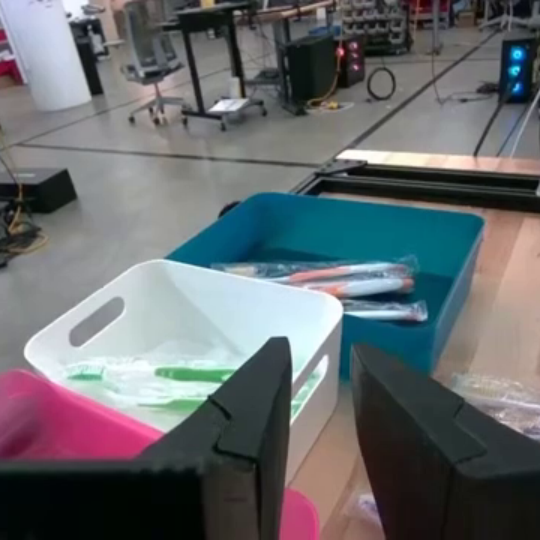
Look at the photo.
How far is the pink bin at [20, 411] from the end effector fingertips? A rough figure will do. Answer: Roughly 31 centimetres.
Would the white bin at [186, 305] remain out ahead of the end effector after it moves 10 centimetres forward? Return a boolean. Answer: True
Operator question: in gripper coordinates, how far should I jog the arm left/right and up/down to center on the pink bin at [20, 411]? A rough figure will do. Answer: 19 centimetres to the left / 15 centimetres down.
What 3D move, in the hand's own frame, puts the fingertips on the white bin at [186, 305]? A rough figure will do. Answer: 9 centimetres to the left / 11 centimetres down / 29 centimetres forward.
